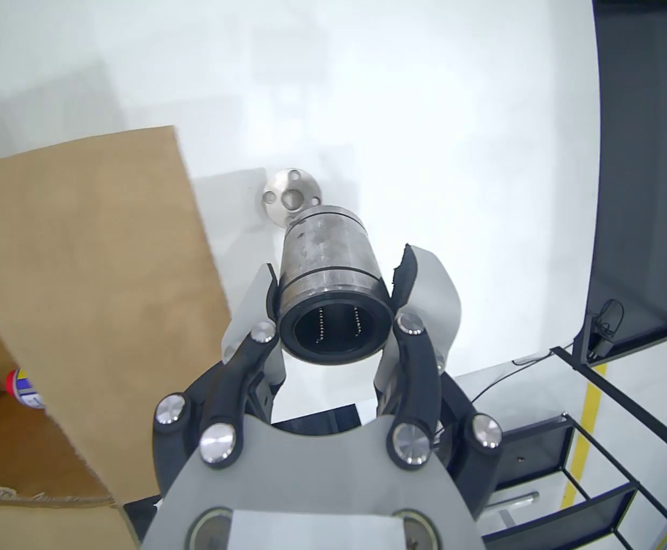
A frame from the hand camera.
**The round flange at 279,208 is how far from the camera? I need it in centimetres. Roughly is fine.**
about 24 centimetres

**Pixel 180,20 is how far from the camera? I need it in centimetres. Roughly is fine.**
about 19 centimetres

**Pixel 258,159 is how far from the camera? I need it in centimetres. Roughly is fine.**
about 24 centimetres

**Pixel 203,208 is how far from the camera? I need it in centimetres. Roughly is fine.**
about 25 centimetres

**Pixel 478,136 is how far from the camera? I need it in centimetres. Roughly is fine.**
about 25 centimetres

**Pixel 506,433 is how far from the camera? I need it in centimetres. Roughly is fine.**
about 123 centimetres

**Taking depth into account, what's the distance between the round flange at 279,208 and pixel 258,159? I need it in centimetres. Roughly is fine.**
about 5 centimetres

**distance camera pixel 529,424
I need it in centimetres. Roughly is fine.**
about 125 centimetres

